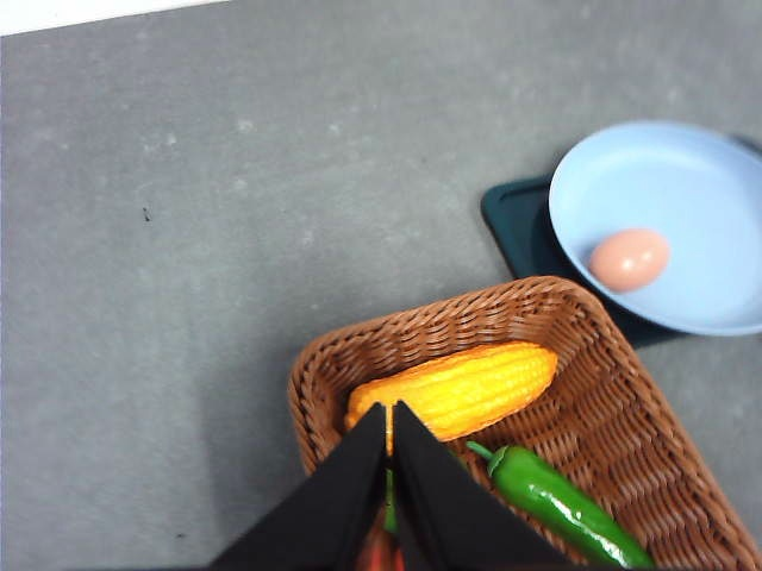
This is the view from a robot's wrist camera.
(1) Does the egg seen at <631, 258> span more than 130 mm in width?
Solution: nope
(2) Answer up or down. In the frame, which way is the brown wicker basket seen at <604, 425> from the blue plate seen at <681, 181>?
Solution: down
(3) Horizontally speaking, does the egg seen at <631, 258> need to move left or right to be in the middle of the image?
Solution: left
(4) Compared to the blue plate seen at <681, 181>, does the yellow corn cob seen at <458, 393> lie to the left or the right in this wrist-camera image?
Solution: left
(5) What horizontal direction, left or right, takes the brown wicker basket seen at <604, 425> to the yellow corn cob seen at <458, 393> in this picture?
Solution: left
